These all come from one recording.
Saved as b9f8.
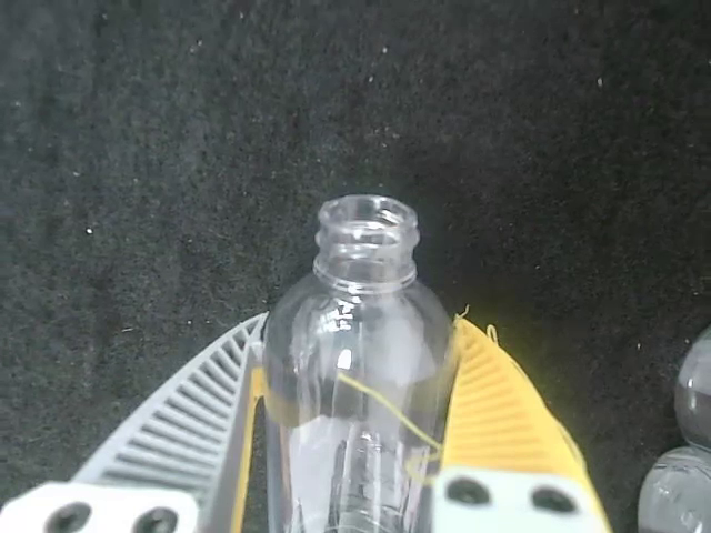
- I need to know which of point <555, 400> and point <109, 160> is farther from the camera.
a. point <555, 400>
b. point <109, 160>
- a
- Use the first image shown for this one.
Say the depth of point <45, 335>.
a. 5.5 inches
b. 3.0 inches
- a
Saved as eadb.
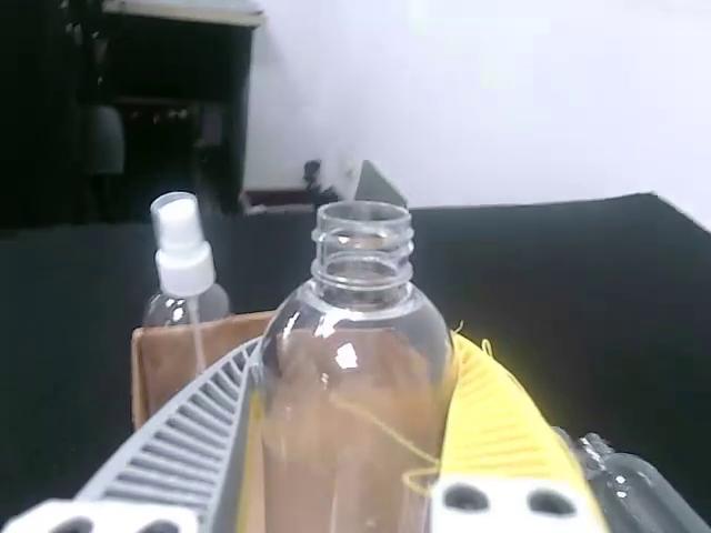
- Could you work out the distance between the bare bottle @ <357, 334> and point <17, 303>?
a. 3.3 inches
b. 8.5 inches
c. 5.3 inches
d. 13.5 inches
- d
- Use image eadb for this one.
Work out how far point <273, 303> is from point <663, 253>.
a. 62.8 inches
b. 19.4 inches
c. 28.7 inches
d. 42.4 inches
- b
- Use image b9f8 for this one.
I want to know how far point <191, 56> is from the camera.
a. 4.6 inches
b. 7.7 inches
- a
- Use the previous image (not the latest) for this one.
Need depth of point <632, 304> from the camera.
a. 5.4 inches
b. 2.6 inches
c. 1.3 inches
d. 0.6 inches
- a
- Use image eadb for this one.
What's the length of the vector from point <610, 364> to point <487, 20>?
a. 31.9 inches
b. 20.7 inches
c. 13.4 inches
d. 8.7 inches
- a
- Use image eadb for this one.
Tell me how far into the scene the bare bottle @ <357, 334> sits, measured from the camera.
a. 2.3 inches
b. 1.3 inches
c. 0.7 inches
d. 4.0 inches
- d
